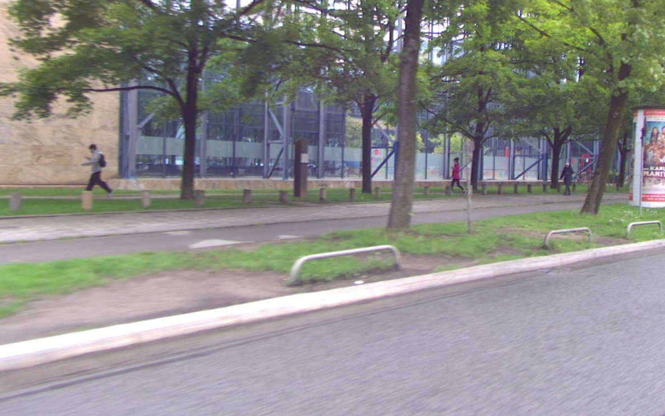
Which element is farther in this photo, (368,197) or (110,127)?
(110,127)

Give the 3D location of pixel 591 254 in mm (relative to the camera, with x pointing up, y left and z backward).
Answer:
(-826, -4781, -10201)

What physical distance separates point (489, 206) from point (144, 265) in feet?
44.7

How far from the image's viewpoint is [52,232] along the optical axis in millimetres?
9656

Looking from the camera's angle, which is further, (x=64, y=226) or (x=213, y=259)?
(x=64, y=226)

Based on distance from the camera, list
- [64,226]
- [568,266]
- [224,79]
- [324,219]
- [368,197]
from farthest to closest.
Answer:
[224,79] → [368,197] → [324,219] → [64,226] → [568,266]

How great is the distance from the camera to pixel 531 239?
11.0 metres

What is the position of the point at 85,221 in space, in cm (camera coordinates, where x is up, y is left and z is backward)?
(-25, 498, -1130)

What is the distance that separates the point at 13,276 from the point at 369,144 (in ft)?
53.6

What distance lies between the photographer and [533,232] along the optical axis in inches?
510

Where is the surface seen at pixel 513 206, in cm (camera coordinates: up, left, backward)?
(5, -627, -1913)

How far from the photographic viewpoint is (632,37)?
1437cm

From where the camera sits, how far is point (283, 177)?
2845 cm

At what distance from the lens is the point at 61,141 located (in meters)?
23.1

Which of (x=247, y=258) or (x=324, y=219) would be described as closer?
(x=247, y=258)

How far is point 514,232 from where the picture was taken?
39.5 ft

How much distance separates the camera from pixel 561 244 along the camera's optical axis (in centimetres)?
1059

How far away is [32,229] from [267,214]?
535 centimetres

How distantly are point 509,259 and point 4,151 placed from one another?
67.9 ft

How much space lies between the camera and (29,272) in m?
6.65

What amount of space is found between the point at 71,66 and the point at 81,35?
1549mm

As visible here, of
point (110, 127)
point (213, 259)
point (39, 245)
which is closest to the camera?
point (213, 259)

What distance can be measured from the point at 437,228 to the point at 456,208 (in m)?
5.61
